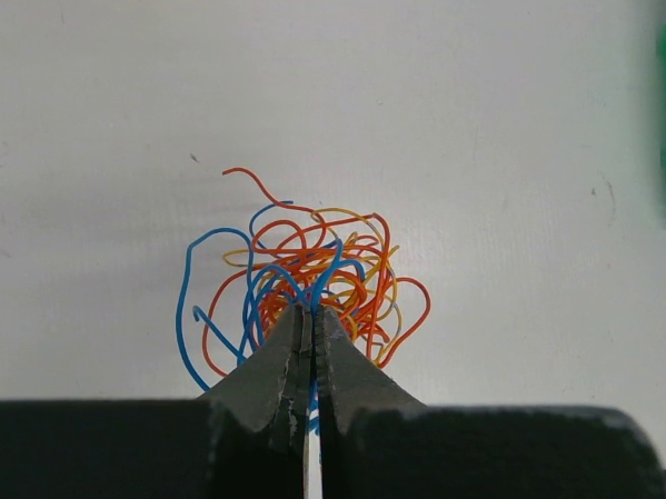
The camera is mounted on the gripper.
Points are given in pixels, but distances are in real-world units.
range point [88, 197] to point [37, 291] - 68 millimetres.
point [555, 256] depth (from camera) - 379 millimetres.
point [255, 133] depth estimate - 329 millimetres.
depth at point [302, 18] - 338 millimetres.
more remote of point [440, 323] and point [37, 291] - Point [440, 323].
sensor-to-point [88, 197] distance - 304 millimetres.
